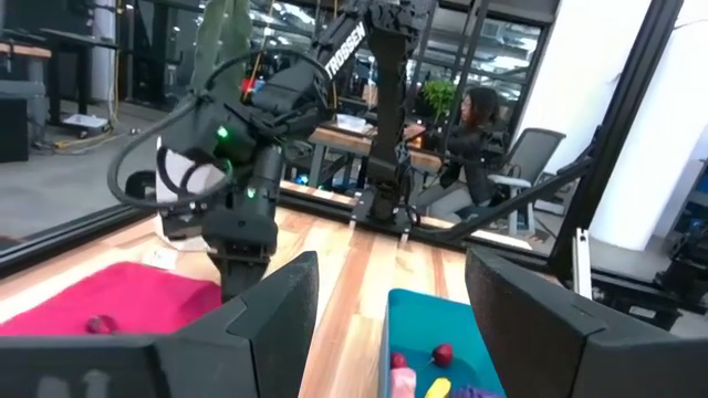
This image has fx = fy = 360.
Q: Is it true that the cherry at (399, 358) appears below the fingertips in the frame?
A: yes
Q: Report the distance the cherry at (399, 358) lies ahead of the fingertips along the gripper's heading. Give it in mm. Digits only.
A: 190
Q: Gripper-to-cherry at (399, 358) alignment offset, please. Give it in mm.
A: right 32; down 217
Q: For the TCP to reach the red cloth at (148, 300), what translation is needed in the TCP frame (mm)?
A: left 237; down 175; forward 228
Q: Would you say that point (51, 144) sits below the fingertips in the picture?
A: no
